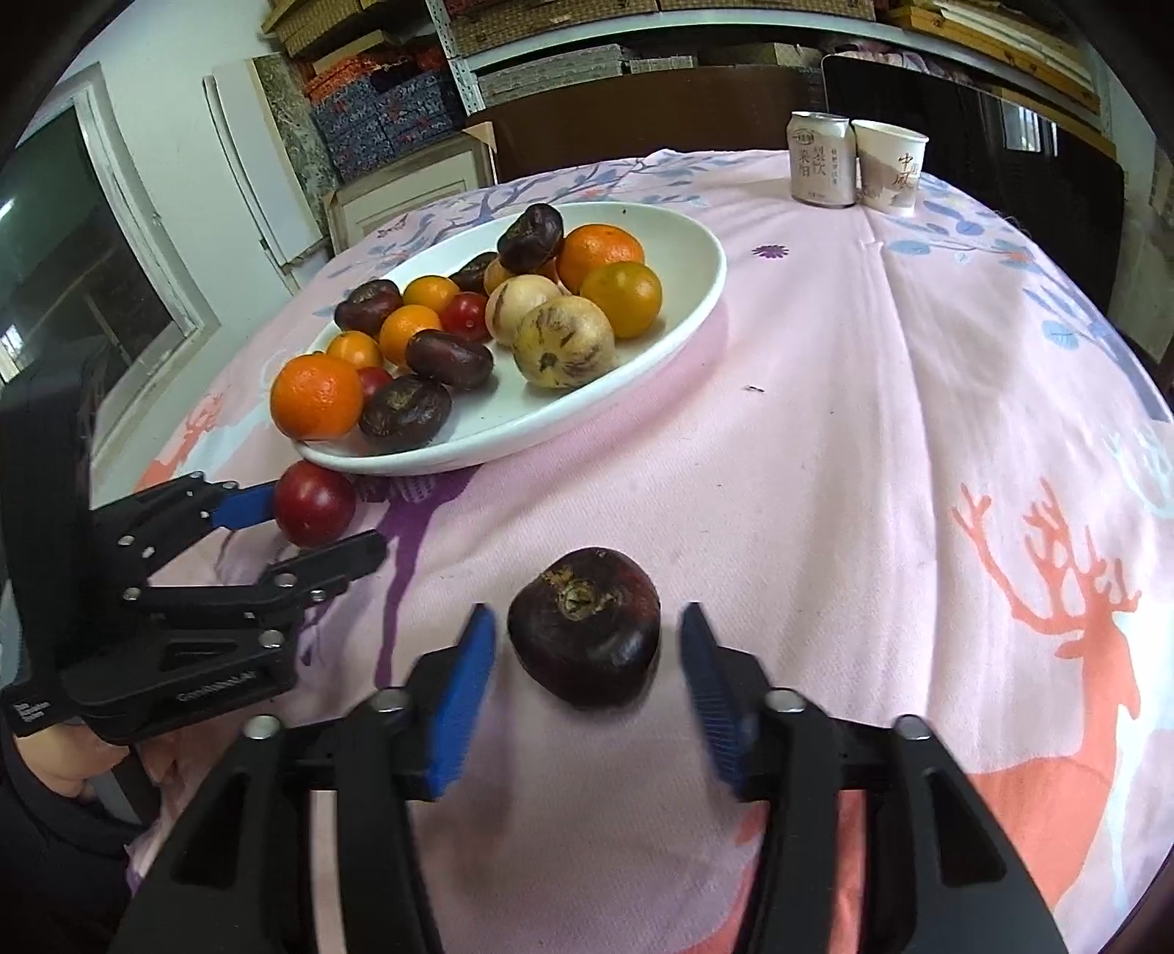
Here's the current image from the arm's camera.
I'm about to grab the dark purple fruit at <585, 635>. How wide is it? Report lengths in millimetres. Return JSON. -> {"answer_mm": 39}
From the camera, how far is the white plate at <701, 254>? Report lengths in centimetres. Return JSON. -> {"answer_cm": 20}
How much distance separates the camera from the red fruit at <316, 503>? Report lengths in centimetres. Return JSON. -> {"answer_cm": 16}
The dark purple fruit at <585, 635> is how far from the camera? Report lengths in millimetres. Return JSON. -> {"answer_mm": 105}
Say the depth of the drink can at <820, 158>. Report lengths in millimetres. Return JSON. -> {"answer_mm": 268}
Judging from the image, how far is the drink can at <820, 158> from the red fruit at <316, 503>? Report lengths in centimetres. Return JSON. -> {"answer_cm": 44}
